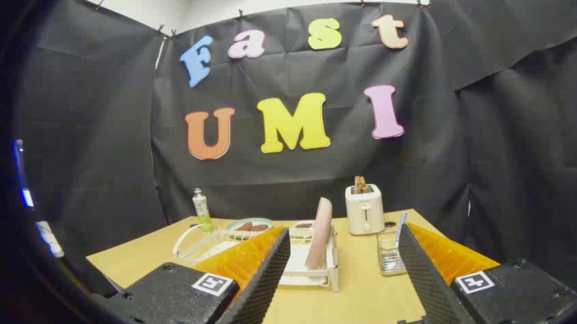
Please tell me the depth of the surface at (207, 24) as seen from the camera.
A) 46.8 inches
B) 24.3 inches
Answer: A
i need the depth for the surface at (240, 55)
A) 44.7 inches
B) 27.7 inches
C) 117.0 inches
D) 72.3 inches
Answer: A
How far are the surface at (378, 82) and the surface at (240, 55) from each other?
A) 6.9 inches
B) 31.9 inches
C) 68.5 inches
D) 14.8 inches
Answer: B
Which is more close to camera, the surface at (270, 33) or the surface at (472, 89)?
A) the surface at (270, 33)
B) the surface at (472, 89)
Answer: B
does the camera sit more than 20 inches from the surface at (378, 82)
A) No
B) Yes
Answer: B
